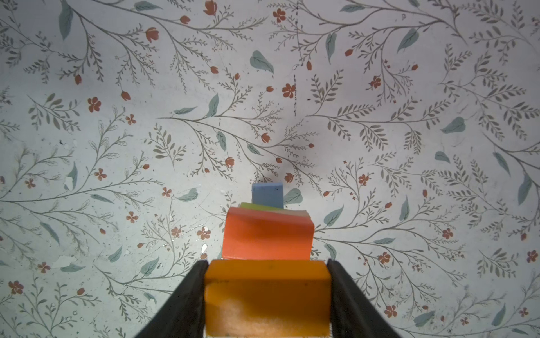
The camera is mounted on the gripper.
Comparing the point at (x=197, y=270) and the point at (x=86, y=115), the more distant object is the point at (x=86, y=115).
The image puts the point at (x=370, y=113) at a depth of 23.7 centimeters.
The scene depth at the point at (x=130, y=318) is 25.5 centimeters.
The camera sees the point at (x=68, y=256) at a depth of 24.4 centimeters.
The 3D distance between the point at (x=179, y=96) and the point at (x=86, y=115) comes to 11.4 centimeters.
